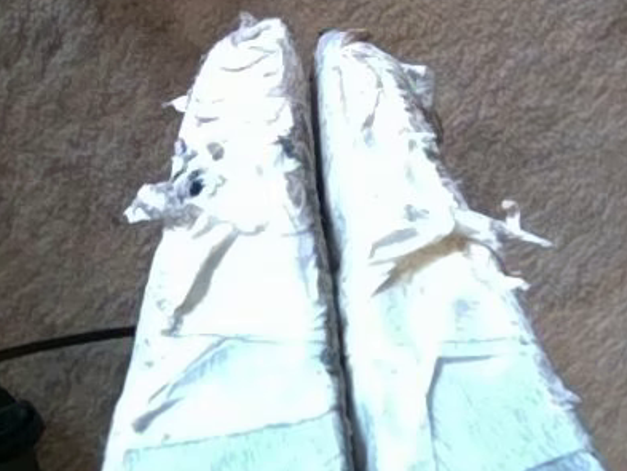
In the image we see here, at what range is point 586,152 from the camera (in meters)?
0.532

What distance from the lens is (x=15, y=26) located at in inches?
18.92

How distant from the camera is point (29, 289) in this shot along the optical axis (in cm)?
53.7

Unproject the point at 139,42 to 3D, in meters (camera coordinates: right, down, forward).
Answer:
(-0.087, -0.094, 0.489)

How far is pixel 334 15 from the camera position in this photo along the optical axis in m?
0.491

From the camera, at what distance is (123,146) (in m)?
0.510

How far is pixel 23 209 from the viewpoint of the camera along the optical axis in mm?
520

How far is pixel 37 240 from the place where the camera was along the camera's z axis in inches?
20.75

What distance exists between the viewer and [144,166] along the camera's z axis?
516 millimetres

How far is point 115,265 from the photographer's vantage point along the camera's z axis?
1.760ft
